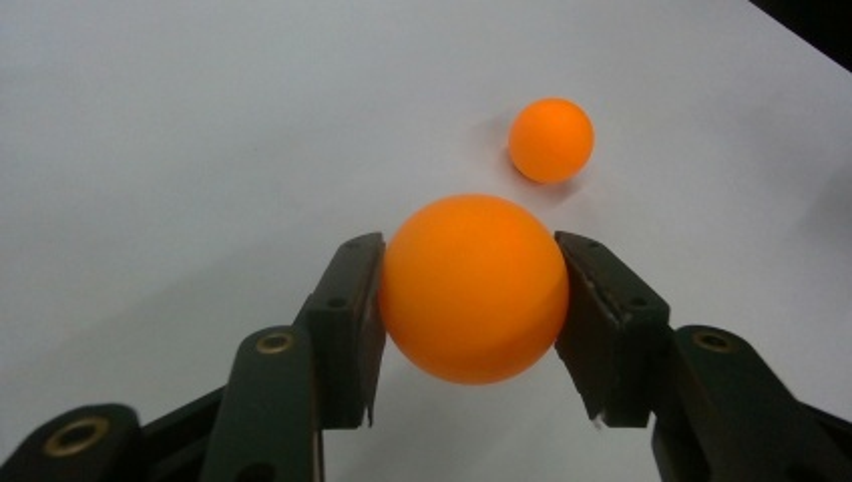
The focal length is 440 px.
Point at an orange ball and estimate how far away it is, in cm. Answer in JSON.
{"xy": [475, 274], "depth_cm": 7.4}
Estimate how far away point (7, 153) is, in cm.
16.0
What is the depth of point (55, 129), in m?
0.170
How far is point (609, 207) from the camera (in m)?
0.226
